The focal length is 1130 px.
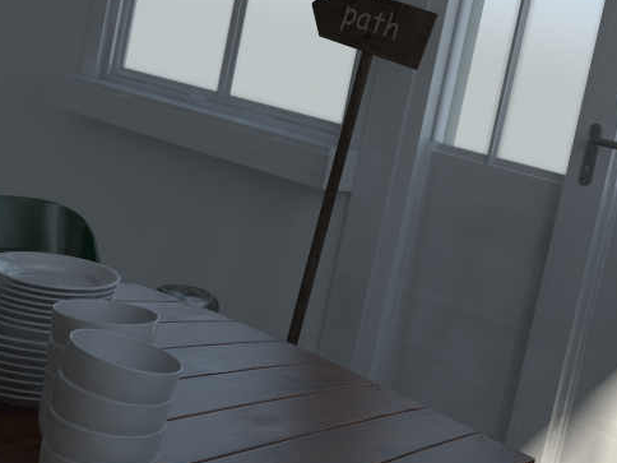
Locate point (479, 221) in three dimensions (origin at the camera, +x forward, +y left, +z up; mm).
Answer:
(3423, -523, 31)

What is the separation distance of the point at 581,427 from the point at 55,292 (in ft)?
6.41

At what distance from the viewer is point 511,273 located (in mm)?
3351

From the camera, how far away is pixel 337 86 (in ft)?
12.5

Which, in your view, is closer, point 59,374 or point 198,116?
point 59,374

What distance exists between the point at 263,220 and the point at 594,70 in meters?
1.34

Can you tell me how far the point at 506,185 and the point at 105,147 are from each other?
1807 millimetres

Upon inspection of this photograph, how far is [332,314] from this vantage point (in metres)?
3.72

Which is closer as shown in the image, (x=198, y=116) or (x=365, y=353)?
(x=365, y=353)

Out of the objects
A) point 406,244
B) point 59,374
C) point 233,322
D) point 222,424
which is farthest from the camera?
point 406,244

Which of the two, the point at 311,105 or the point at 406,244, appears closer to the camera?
the point at 406,244

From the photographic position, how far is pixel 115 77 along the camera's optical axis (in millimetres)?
4494

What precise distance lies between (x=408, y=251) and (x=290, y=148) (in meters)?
0.51

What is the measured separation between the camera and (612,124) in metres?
3.07

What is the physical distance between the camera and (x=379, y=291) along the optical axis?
3.62 meters

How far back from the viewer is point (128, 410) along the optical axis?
134 centimetres

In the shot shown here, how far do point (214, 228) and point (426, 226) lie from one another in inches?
35.2

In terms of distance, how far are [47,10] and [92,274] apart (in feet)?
10.3

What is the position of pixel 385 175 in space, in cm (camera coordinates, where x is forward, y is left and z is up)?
(358, -25, 18)

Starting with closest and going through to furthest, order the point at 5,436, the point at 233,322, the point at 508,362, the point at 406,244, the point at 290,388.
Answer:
the point at 5,436, the point at 290,388, the point at 233,322, the point at 508,362, the point at 406,244

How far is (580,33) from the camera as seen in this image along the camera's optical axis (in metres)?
3.22

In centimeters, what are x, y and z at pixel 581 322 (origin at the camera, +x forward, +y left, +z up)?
(317, -77, -26)

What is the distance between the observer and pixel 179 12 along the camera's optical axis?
432cm
